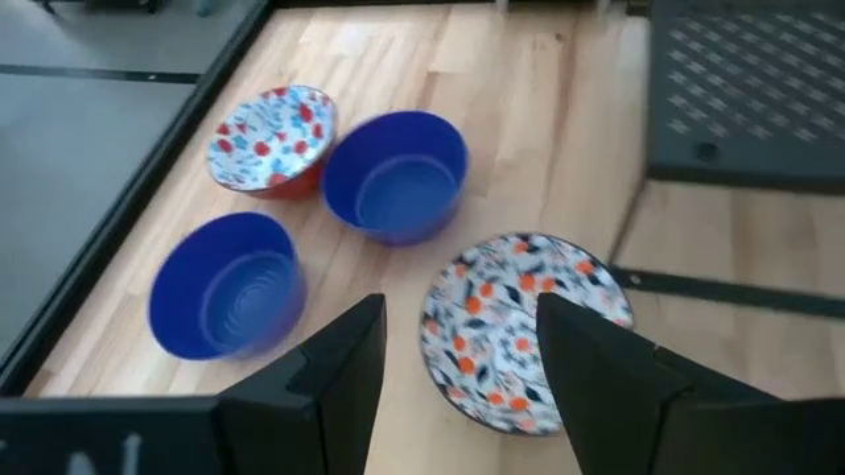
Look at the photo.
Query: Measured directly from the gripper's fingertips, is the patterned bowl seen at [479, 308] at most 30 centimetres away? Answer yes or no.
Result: Yes.
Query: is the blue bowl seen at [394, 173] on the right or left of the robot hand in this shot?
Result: Left.
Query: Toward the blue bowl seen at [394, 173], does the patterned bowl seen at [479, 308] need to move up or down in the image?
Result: Up.
